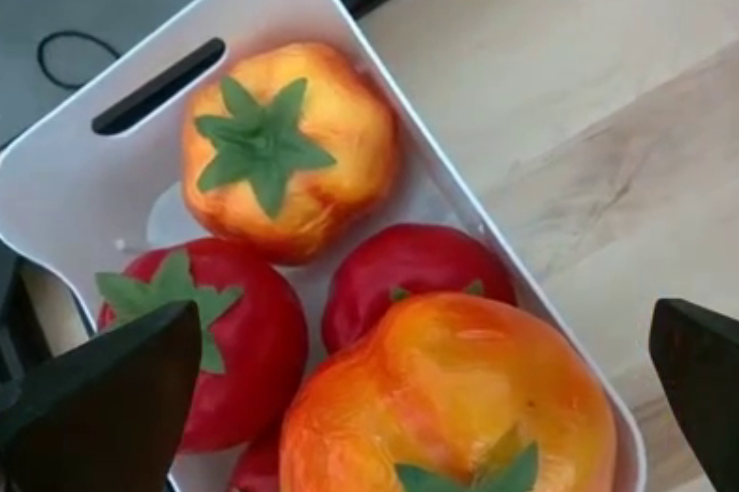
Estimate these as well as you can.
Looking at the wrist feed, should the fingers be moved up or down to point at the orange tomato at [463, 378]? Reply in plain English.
The answer is down.

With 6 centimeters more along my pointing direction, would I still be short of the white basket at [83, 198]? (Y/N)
Y

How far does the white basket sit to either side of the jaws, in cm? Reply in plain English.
From here, 12.1 centimeters left.

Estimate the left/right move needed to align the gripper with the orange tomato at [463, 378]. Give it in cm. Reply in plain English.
Estimate: 1.0 centimeters right.

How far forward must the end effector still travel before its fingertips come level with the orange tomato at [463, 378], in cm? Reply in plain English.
1.4 centimeters more.

